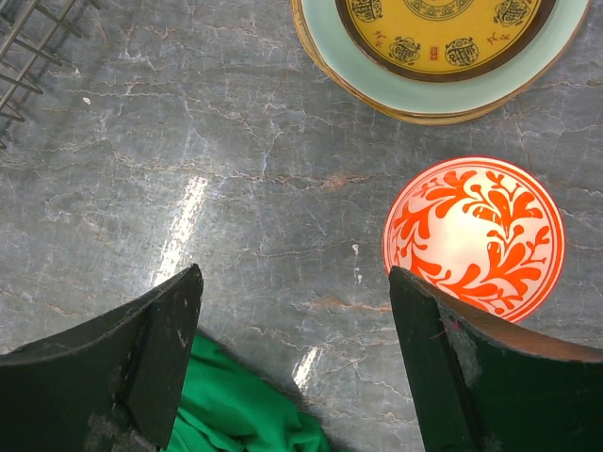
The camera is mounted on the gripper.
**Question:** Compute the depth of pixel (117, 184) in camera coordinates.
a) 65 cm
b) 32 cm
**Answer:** b

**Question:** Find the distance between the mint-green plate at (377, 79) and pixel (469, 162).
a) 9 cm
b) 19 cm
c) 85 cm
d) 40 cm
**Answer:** a

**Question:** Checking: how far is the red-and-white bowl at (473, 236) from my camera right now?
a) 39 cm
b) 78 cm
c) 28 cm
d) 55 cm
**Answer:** c

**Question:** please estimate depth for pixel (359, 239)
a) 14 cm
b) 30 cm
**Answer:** b

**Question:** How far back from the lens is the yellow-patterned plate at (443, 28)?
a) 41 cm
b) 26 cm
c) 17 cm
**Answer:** b

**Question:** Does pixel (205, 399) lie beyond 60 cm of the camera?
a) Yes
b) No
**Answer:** b

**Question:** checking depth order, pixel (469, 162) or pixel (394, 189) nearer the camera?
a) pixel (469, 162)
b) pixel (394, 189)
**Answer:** a

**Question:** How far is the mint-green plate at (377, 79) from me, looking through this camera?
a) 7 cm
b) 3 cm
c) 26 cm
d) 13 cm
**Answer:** c

